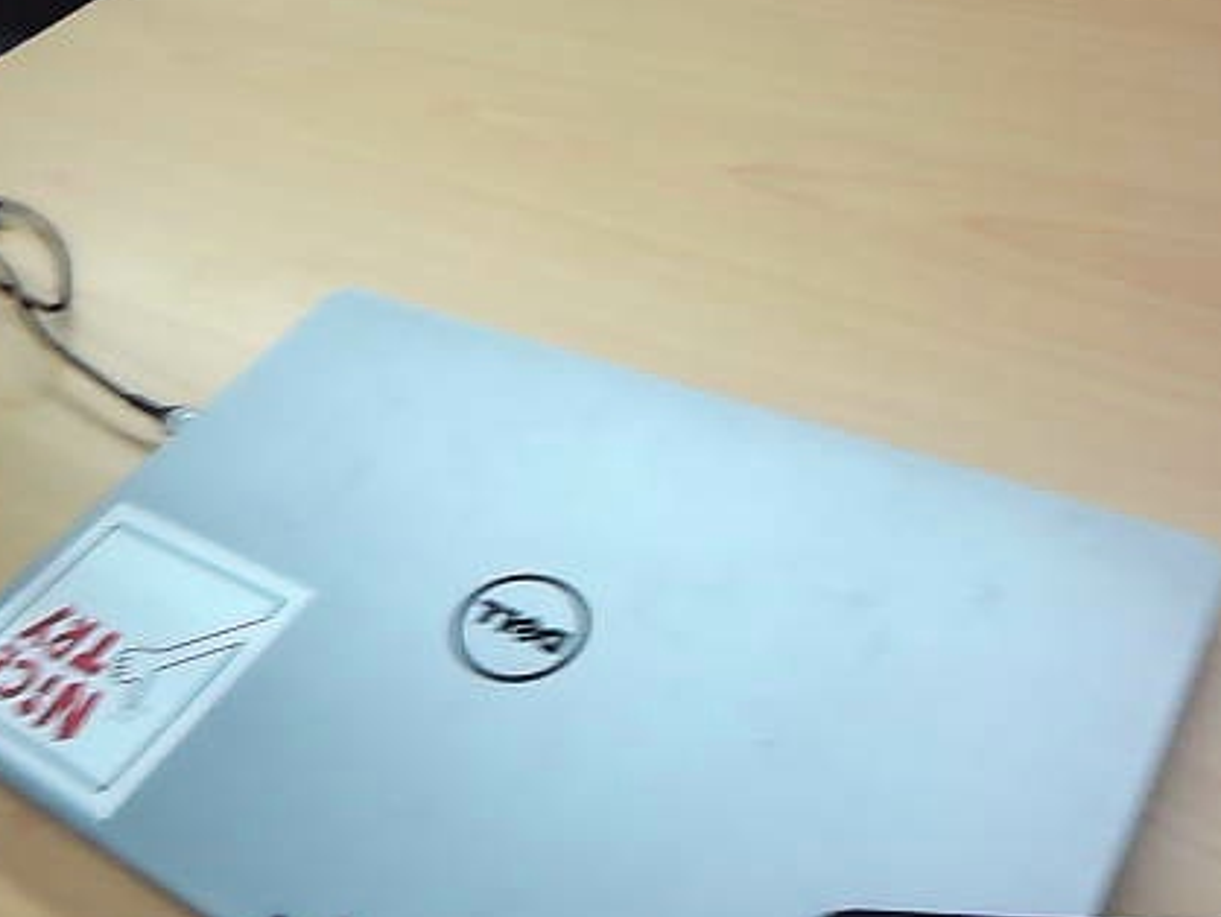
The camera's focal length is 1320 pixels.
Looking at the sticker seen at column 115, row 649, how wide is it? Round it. 4 inches
